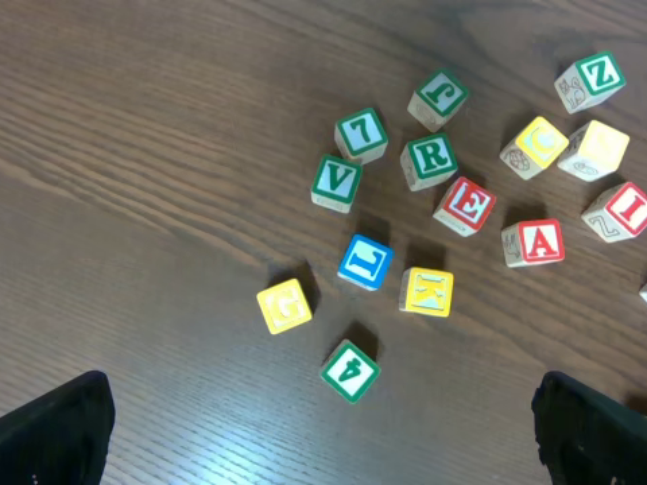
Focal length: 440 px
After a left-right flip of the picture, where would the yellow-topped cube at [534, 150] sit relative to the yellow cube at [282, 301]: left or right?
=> left
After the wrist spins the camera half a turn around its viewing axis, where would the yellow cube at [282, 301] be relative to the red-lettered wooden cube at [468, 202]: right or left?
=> right
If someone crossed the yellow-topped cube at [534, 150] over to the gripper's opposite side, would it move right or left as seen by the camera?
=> left
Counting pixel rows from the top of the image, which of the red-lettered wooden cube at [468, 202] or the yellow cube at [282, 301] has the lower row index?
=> the red-lettered wooden cube
